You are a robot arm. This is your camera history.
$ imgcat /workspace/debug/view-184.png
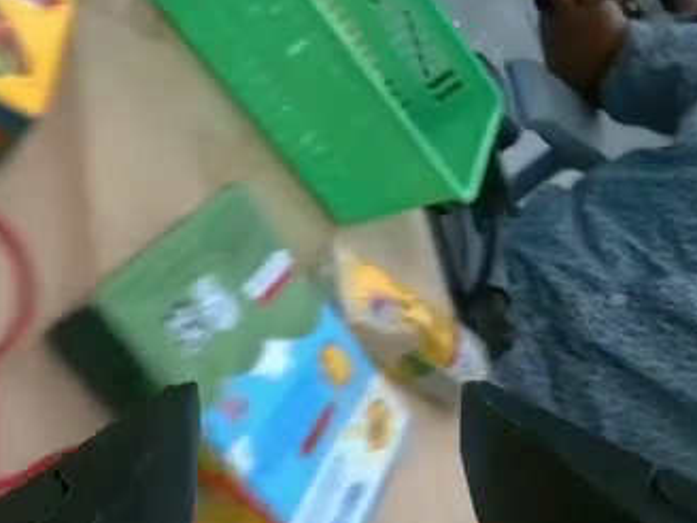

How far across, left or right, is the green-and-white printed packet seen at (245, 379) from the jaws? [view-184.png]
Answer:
0.7 in left
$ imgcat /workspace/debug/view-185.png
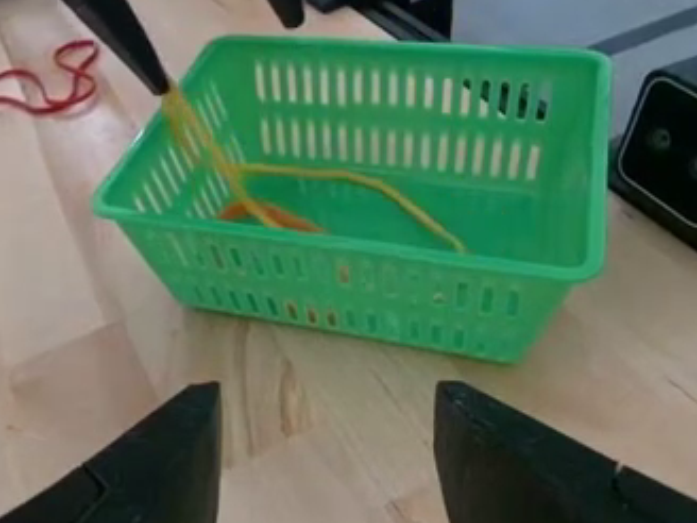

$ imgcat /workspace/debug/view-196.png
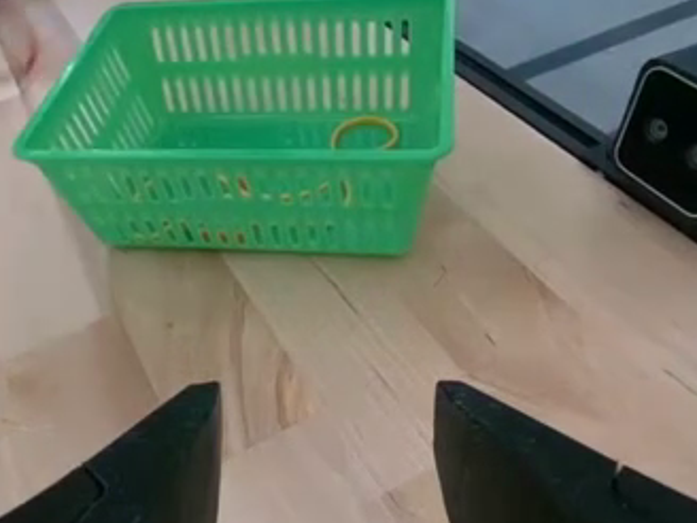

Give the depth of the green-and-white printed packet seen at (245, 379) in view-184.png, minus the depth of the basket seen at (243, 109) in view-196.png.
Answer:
-5.7 in
